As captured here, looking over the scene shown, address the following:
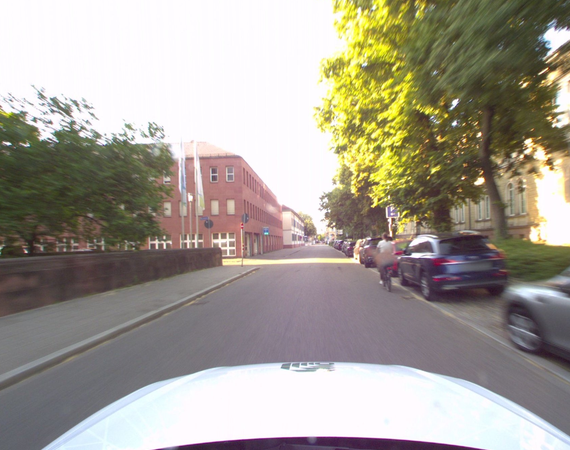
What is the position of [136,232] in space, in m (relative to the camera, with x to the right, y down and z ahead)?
(-5.23, 0.29, 11.91)

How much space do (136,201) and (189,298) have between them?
13.1 feet

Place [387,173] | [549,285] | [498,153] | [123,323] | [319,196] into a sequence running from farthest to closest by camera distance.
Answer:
[319,196], [387,173], [498,153], [123,323], [549,285]

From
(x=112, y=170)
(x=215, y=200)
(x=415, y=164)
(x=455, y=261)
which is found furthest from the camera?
(x=215, y=200)

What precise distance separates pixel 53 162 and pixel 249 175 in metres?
23.7

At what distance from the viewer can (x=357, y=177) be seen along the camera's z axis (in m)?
29.5

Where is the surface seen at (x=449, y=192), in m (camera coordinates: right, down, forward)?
(9.01, -1.73, 17.33)

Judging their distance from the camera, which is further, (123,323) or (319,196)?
(319,196)

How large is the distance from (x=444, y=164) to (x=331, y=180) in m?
31.8

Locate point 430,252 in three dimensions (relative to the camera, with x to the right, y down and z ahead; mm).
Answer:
(3578, 670, 7776)

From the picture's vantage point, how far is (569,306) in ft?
10.9

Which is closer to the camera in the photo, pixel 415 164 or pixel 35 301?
pixel 35 301

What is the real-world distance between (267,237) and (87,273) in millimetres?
36123

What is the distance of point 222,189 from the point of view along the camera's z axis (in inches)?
1209

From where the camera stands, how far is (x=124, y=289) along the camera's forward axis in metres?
10.6

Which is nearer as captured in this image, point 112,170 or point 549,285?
point 549,285

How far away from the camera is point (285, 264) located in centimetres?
2229

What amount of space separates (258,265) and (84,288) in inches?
567

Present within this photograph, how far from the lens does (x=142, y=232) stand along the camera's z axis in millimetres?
11629

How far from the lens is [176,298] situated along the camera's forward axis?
9.51 m

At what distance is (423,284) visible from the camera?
818cm

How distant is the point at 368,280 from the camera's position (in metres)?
12.5

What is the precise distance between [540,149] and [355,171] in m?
16.5
